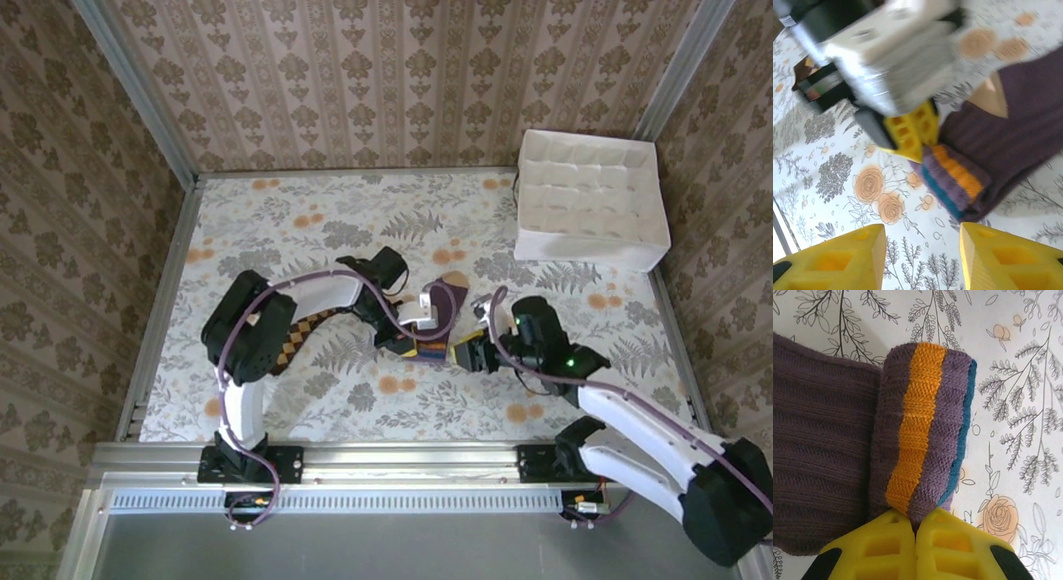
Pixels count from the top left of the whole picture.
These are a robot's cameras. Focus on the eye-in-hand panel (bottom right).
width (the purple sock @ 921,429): 0.033 metres.
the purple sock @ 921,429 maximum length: 0.058 metres.
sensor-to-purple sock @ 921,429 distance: 0.080 metres.
